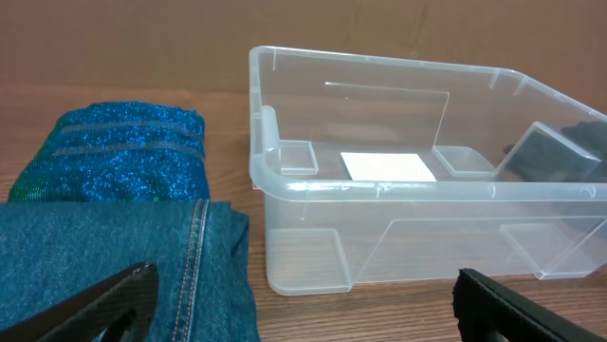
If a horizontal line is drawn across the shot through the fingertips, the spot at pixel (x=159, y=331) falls below it.
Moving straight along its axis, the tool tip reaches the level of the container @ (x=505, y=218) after 12.1 centimetres.
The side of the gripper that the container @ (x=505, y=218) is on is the right.
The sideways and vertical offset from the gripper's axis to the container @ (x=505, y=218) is 15.1 centimetres to the right and 6.0 centimetres down.
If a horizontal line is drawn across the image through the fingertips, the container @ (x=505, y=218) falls above it.
